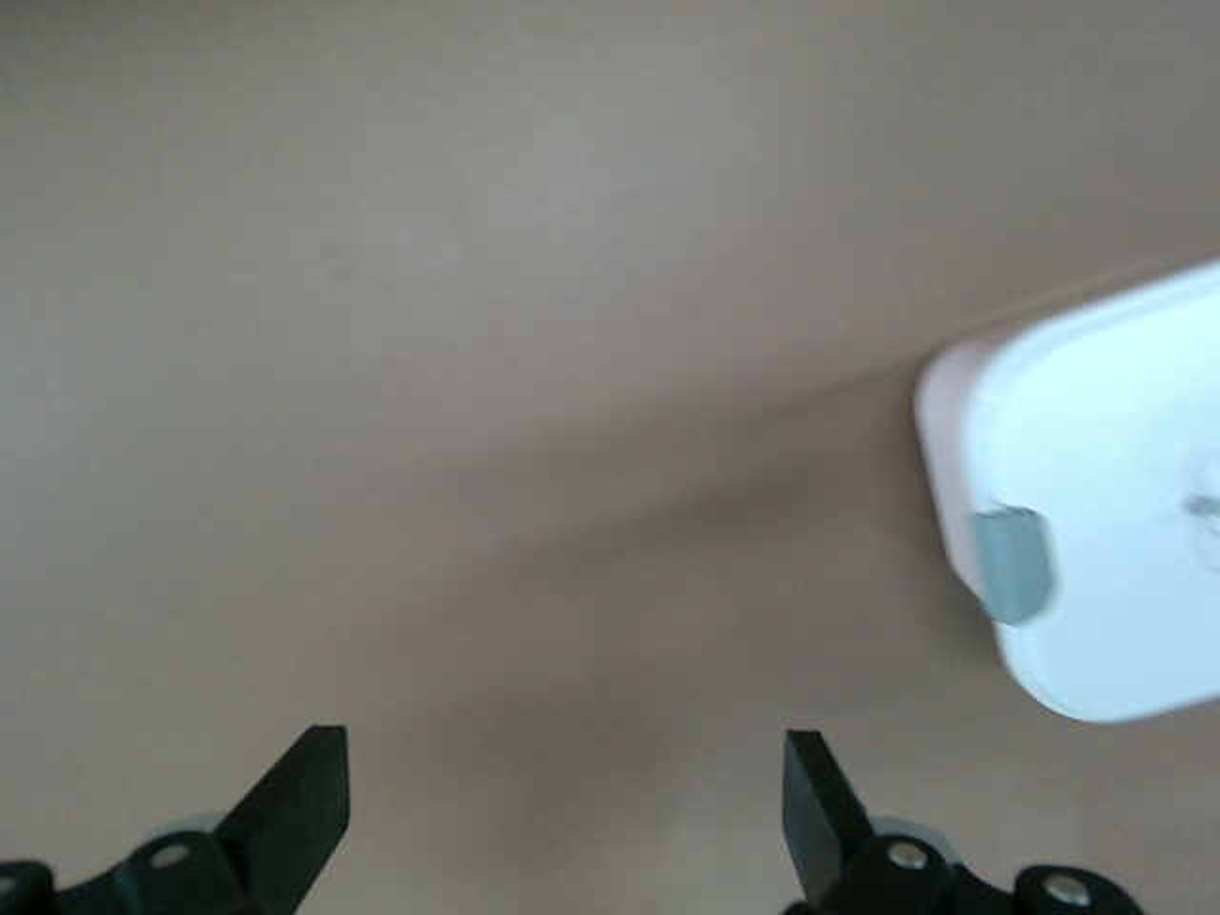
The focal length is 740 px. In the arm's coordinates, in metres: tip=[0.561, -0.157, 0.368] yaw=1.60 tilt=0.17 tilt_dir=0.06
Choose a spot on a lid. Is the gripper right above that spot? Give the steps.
Lid: at (1106, 477)
Going straight down, the gripper lands at: (598, 415)
Offset right in the picture ≈ 0.277 m
Offset up in the picture ≈ -0.011 m
Picture right, in the arm's axes = (cos(yaw), sin(yaw)) = (cos(1.60), sin(1.60)) = (-0.029, 1.000)
Picture up, in the arm's axes = (-sin(yaw), cos(yaw)) = (-1.000, -0.029)
Move = offset right × picture right + offset up × picture up = 0.277 × (-0.029, 1.000) + (-0.011) × (-1.000, -0.029) = (0.003, 0.277) m
New position = tip + move = (0.561, -0.157) + (0.003, 0.277) = (0.564, 0.120) m
Length of the move = √(0.003² + 0.277²) = 0.277 m
Lined up (within 0.02 m)? 0.277 ≥ 0.02, so no
